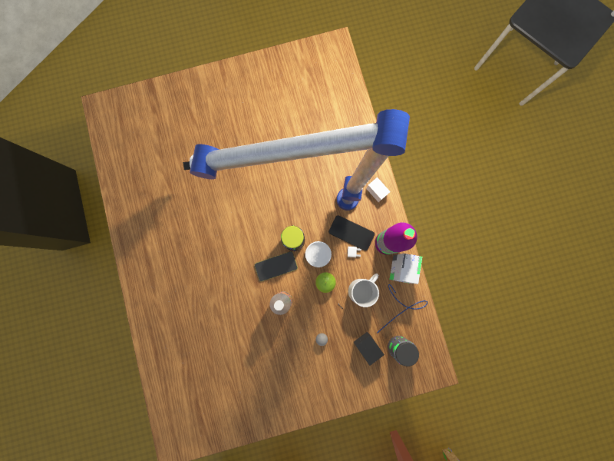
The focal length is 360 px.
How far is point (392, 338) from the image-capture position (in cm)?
127.1

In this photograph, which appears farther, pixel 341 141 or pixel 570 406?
pixel 570 406

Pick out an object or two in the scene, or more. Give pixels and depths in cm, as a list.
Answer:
- bottle [281,303]: 112.8 cm
- jar [292,238]: 118.6 cm

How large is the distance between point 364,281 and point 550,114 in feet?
6.548

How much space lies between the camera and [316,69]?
4.621 ft

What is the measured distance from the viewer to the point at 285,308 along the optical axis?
1.162 metres

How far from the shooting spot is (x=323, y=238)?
1330 mm

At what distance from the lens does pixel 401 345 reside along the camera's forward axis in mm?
1166

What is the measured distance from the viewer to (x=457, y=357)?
7.187ft

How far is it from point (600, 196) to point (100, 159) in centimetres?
283.7

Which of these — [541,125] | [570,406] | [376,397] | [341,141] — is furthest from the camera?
[541,125]

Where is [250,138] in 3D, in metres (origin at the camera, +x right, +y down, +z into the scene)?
(-0.217, -0.353, 1.378)

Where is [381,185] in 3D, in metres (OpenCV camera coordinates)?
(0.268, -0.162, 1.293)

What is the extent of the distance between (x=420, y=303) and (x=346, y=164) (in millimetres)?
582

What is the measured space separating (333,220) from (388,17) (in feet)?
6.153

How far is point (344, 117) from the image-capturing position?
4.542ft

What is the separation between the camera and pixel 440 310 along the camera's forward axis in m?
2.225

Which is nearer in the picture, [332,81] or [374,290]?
[374,290]
